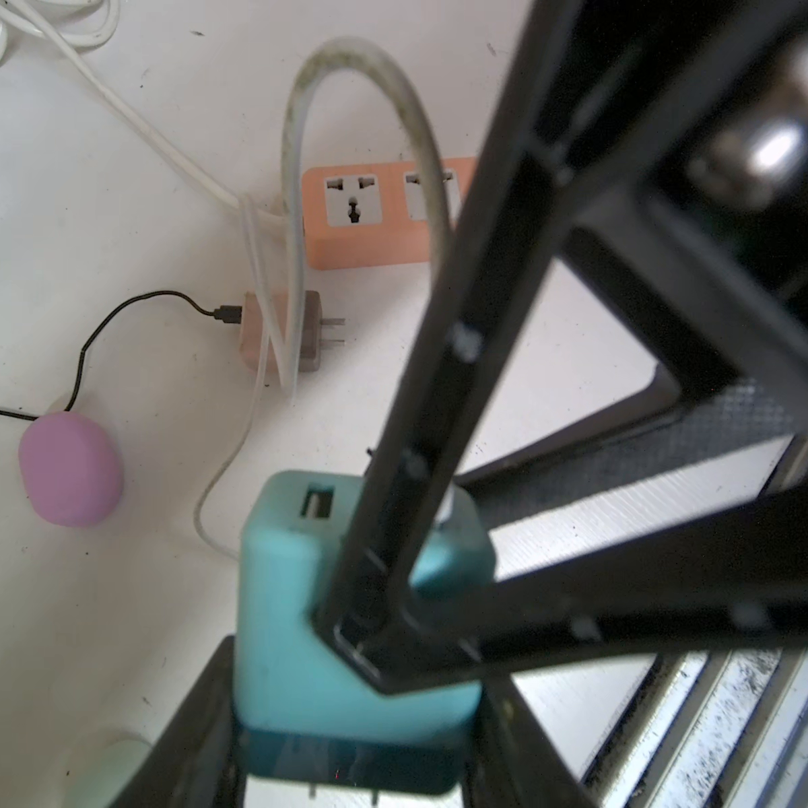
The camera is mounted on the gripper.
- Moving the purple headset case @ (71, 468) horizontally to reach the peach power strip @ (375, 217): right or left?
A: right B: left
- A: right
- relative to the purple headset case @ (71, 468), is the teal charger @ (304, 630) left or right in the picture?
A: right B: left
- A: right
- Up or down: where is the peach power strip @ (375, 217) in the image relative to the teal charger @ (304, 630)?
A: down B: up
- B: up
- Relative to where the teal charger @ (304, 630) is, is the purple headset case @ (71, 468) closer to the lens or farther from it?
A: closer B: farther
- B: farther
